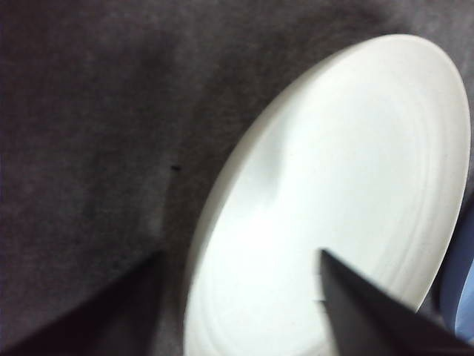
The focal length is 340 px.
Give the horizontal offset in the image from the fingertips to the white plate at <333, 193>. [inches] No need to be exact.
Approximately 2 inches right.
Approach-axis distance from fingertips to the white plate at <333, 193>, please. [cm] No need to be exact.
Around 6 centimeters forward.
